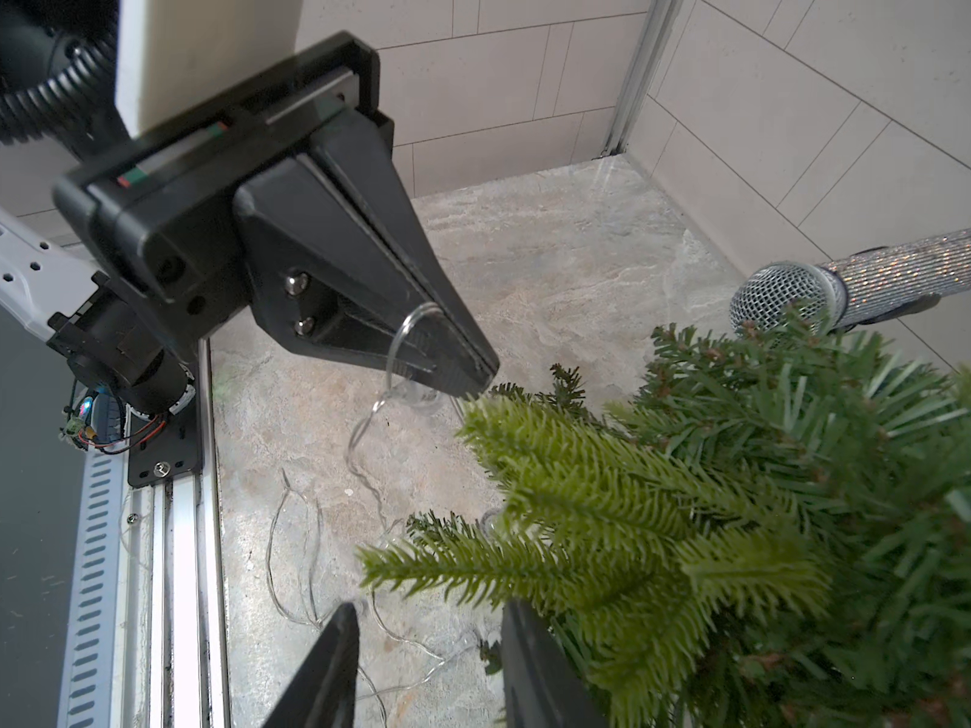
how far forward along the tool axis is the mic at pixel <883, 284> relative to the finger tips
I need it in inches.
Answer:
6.8 in.
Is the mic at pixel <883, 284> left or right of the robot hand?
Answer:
Right.
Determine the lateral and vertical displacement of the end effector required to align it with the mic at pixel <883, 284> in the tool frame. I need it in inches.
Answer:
Right: 10.1 in and up: 1.3 in.
